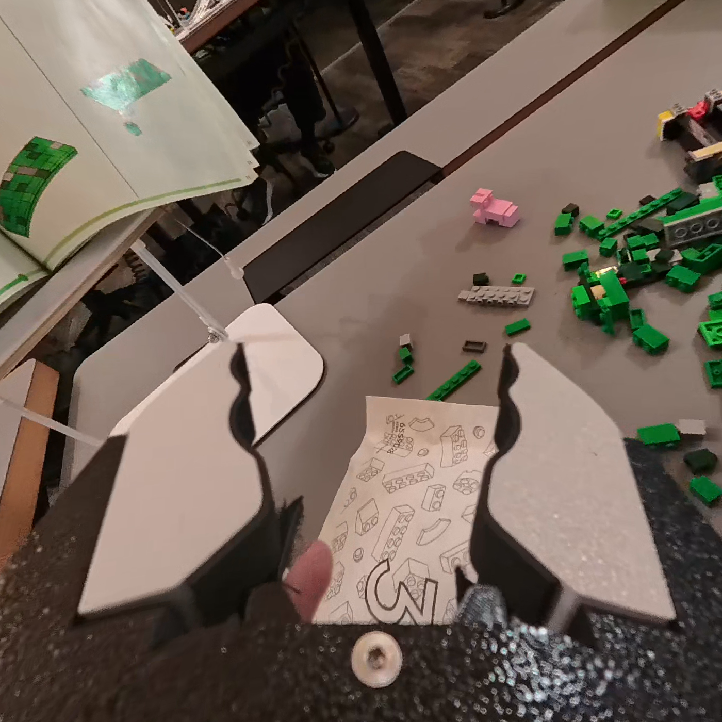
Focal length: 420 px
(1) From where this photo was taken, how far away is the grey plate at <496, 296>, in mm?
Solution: 311 mm.
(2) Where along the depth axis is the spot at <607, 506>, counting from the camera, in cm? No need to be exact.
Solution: Roughly 7 cm.
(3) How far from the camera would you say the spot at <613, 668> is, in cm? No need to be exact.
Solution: The depth is 5 cm.
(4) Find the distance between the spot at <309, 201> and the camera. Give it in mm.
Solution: Close to 560 mm.
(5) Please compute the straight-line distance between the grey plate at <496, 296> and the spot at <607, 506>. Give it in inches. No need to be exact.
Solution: I get 10 in.
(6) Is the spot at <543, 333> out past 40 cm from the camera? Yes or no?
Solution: No.
